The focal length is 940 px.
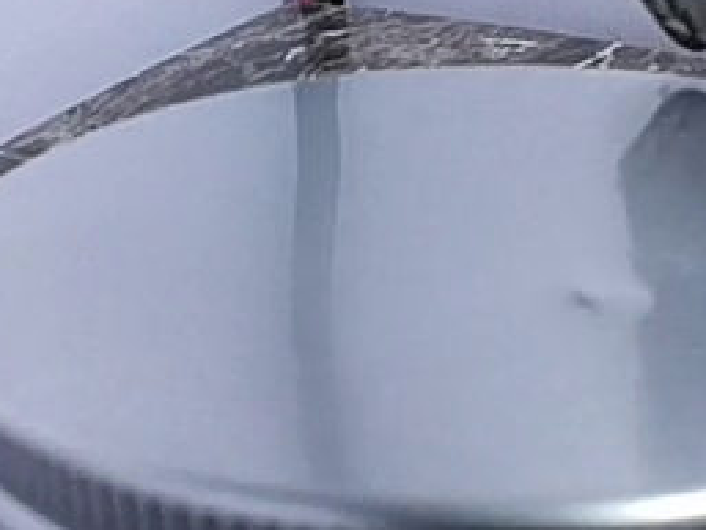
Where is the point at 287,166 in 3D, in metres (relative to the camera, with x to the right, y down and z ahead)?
(-0.005, -0.008, 0.074)

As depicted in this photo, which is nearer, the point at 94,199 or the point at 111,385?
the point at 111,385

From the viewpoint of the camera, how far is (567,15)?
729 mm

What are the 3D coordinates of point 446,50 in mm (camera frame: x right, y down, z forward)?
(63, -150, 647)

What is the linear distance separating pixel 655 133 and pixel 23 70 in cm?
62.5

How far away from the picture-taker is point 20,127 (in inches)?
25.22

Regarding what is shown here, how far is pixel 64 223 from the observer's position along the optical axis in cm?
6.5

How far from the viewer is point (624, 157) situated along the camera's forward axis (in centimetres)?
7.3

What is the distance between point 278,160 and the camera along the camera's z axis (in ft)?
0.248

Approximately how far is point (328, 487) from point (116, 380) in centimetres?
1.4

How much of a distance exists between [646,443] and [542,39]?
650 mm

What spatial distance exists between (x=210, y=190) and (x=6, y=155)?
566 mm

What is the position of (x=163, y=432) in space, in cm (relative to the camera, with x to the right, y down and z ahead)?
(-0.8, 0.7, 4.0)

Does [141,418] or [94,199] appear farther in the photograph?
[94,199]

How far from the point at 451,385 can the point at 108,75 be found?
0.697m

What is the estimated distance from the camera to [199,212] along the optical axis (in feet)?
0.215

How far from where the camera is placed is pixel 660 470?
0.114 ft

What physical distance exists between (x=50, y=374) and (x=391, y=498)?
0.020m

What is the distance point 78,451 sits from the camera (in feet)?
0.129

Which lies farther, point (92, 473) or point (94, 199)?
point (94, 199)

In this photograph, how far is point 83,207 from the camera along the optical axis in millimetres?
69
